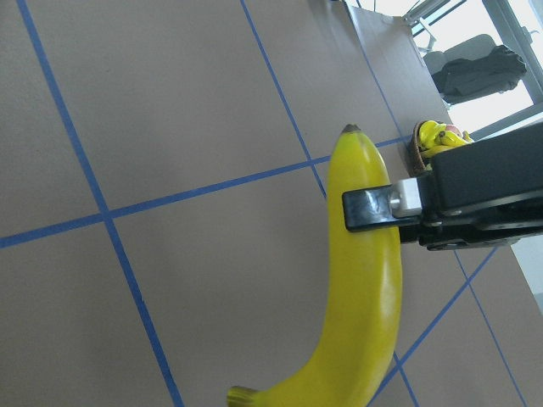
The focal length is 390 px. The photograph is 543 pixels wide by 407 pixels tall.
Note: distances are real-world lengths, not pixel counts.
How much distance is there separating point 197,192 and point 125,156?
103mm

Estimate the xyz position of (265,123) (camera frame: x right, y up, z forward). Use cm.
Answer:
(-1.0, 14.2, 68.2)

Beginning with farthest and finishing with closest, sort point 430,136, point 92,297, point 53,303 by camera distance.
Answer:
point 430,136 → point 92,297 → point 53,303

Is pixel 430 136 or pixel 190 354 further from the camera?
pixel 430 136

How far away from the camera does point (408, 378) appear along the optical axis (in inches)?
27.82

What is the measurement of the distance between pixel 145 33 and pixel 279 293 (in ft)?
1.402

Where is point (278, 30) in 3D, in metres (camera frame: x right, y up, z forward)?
(0.015, 0.356, 0.803)

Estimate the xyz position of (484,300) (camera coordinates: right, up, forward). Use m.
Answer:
(0.551, -0.247, 1.016)

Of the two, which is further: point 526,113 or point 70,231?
point 526,113

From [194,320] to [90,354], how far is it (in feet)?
0.401

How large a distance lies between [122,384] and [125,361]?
22 millimetres

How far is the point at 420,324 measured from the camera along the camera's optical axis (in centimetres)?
78.8

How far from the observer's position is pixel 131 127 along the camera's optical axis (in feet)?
1.663

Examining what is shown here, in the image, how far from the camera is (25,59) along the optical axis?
44.5 centimetres

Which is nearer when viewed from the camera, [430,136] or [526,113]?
[430,136]

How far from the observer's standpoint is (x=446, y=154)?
21.4cm

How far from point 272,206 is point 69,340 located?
339mm

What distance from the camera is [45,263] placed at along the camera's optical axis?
392mm

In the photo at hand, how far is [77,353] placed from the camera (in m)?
0.385

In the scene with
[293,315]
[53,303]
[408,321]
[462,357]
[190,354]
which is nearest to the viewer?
[53,303]

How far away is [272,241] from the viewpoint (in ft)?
1.973

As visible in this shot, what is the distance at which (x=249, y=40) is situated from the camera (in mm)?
729

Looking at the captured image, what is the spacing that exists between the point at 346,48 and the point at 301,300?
2.194 ft
